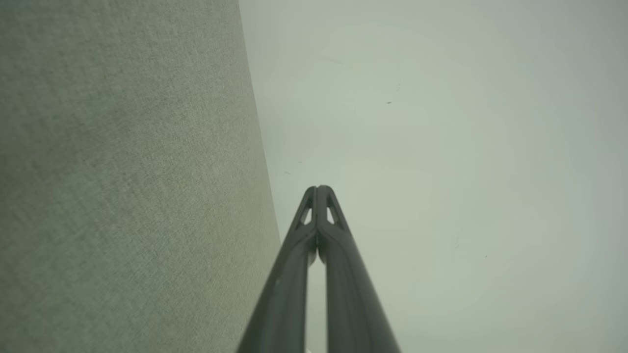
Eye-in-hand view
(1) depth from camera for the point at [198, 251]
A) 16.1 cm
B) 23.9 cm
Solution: B) 23.9 cm
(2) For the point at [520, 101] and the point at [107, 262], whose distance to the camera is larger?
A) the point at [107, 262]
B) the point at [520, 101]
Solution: B) the point at [520, 101]
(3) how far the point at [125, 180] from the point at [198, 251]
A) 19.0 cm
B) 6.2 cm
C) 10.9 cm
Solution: C) 10.9 cm
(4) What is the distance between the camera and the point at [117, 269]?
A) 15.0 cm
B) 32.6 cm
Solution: A) 15.0 cm
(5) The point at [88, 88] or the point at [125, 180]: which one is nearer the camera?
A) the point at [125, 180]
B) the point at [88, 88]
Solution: B) the point at [88, 88]
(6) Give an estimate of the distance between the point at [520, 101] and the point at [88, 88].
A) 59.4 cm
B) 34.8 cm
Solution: A) 59.4 cm
